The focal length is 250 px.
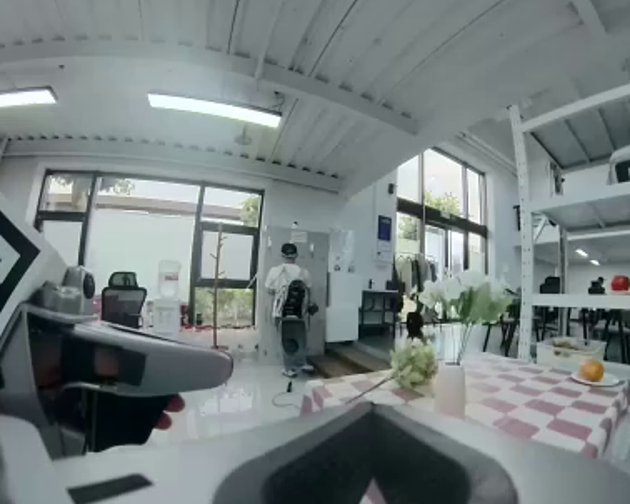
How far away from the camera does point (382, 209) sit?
4.319 meters

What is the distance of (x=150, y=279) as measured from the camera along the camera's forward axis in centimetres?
345.4

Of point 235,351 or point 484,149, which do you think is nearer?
point 235,351

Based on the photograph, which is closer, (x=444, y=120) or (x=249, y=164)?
(x=444, y=120)

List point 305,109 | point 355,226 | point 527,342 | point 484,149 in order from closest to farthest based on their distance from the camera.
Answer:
1. point 527,342
2. point 305,109
3. point 355,226
4. point 484,149

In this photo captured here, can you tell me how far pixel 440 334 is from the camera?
3.772 m

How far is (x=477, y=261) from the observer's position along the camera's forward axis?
5.097 m

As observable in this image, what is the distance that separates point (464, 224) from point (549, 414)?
564.7 cm

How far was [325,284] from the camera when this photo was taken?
3.568 meters

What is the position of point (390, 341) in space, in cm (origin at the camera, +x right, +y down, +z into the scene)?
(110.1, 134.0, 349.3)

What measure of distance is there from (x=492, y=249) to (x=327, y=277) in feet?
13.623

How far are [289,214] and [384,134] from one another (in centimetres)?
177.6

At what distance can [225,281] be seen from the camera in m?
3.810

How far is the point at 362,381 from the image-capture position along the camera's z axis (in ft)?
2.103

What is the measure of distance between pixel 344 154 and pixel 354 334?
8.344 feet

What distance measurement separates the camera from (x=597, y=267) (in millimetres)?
3392

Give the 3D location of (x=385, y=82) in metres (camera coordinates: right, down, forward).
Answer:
(0.564, -1.566, 2.056)

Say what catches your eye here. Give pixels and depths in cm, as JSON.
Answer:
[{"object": "vase", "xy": [452, 388], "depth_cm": 34.8}]
